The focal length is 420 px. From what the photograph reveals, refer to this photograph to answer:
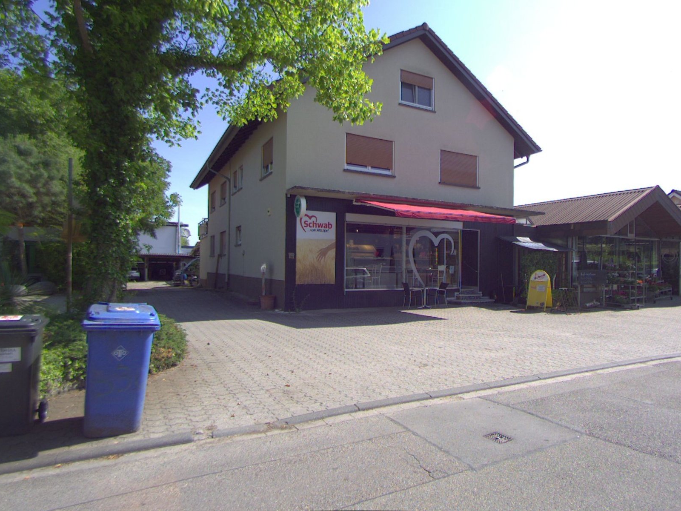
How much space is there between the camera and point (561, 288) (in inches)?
630

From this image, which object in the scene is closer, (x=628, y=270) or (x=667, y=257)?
(x=628, y=270)

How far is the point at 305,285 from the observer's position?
44.0 feet

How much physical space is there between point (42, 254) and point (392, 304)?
14163 millimetres

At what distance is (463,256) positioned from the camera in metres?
17.3

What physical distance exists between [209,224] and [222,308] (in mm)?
14407

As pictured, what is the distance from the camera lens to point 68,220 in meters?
7.50

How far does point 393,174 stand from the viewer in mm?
14869

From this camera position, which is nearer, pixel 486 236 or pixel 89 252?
pixel 89 252

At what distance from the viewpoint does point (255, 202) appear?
16.3 meters

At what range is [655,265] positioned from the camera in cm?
2313

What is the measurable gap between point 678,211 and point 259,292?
17.8 meters

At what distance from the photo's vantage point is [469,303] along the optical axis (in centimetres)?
1489

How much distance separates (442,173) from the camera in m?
15.9

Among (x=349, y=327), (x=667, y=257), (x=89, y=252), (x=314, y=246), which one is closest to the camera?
(x=89, y=252)

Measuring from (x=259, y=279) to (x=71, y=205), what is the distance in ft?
26.3

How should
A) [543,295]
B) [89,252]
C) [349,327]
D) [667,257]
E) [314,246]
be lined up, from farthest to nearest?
[667,257] → [543,295] → [314,246] → [349,327] → [89,252]

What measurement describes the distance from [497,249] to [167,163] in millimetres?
28906

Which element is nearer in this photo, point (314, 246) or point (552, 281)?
point (314, 246)

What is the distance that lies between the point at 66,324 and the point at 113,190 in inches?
78.5

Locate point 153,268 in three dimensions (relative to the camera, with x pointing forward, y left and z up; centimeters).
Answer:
(4918, 2145, -148)

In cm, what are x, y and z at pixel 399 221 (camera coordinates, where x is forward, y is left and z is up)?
(1483, -211, 117)

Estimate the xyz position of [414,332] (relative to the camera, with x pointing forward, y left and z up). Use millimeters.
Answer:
(9483, -1696, -1685)
